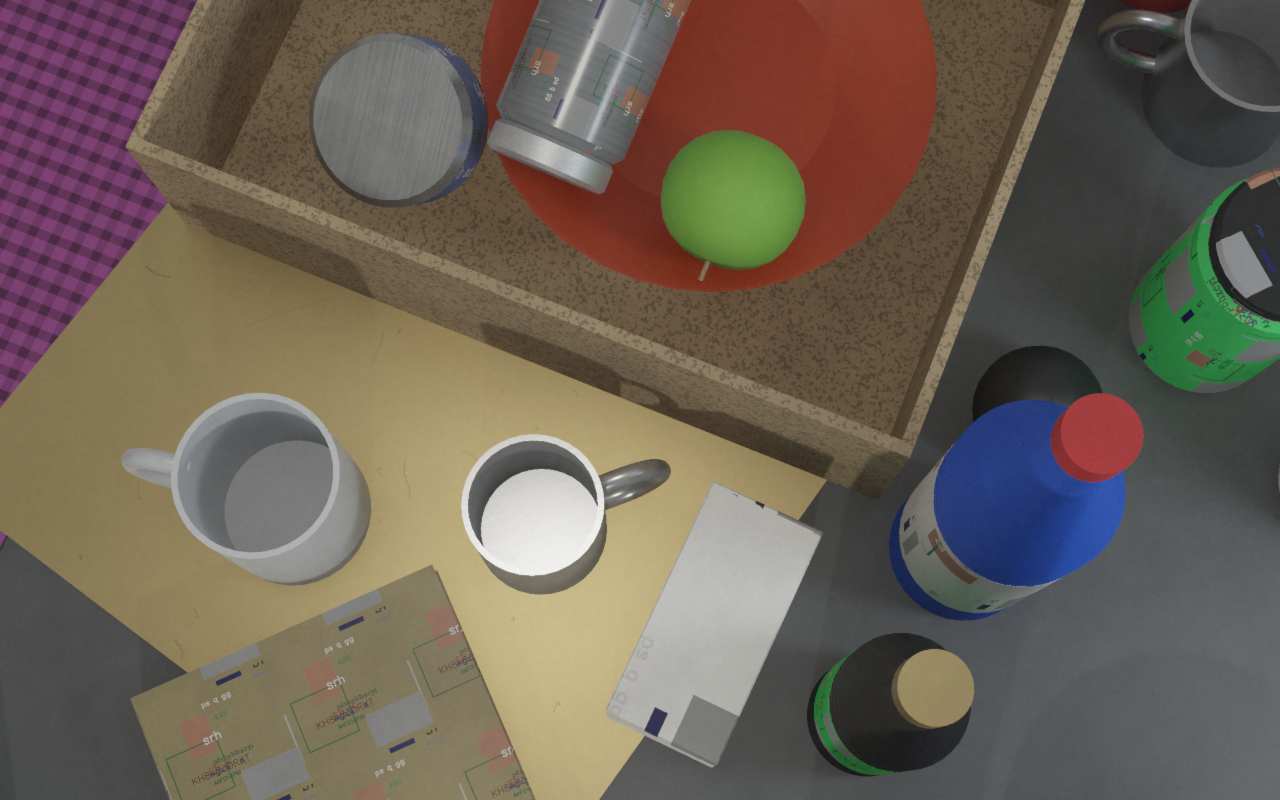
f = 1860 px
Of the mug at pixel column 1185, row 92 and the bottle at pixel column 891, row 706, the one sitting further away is the mug.
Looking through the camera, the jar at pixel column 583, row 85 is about 87 cm away.
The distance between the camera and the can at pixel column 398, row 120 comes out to 91 cm.
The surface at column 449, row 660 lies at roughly 93 cm from the camera.
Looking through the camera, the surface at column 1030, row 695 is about 95 cm away.
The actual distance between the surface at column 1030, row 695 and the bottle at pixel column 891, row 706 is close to 23 cm.
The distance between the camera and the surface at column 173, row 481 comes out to 87 cm.
